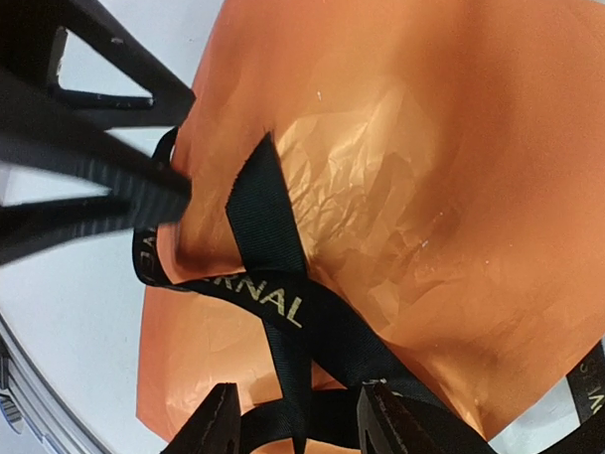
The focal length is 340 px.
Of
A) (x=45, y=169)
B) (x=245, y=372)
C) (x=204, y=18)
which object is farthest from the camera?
(x=204, y=18)

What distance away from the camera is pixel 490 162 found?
104mm

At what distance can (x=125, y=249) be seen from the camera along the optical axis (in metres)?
0.23

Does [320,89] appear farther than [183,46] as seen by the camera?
No

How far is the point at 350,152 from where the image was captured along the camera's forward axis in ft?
0.39

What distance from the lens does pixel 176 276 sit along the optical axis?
6.20 inches

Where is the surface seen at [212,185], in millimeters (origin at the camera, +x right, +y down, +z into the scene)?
(-40, -19, 148)

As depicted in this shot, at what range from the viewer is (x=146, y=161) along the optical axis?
7.9cm

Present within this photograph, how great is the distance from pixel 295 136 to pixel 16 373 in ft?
1.40

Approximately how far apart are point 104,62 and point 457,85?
28.6cm

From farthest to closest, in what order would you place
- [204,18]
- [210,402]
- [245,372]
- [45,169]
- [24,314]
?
[24,314], [204,18], [245,372], [210,402], [45,169]

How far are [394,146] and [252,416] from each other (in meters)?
0.14

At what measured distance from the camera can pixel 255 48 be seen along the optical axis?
13.4 cm

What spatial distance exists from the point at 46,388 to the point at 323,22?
1.338ft

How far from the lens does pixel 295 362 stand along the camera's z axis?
0.412ft

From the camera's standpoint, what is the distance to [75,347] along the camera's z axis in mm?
249

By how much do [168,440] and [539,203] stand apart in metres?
0.14

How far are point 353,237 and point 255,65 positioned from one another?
3.26 inches

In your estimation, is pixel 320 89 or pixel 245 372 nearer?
pixel 320 89

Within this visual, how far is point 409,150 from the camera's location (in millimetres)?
111

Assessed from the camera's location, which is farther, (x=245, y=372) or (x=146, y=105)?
(x=245, y=372)

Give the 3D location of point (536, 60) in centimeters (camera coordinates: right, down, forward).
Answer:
(8.2, -5.8, 9.0)

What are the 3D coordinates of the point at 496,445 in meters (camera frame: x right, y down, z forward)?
(0.107, 0.120, 0.141)
